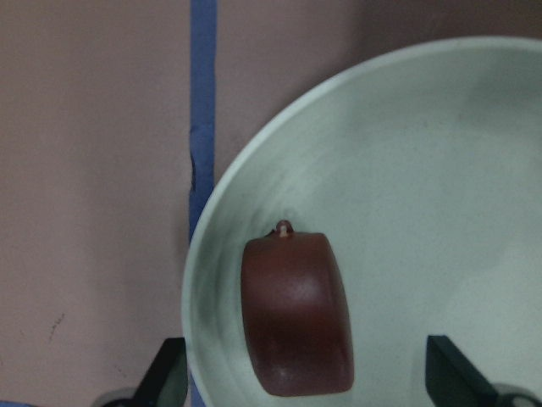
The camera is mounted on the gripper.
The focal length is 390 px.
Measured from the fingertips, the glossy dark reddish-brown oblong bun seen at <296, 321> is 0.036 m away.
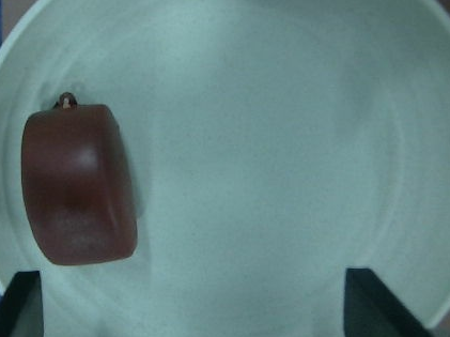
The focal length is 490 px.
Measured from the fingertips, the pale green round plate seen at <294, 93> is 0.086 m away.
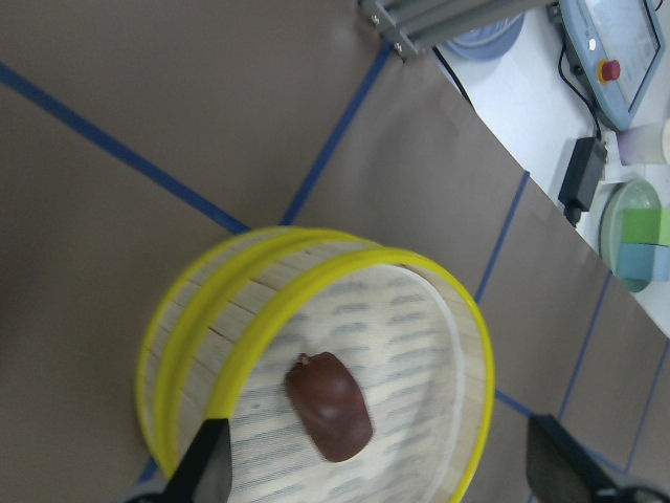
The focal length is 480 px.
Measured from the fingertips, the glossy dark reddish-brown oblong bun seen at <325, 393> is 0.123 m away.
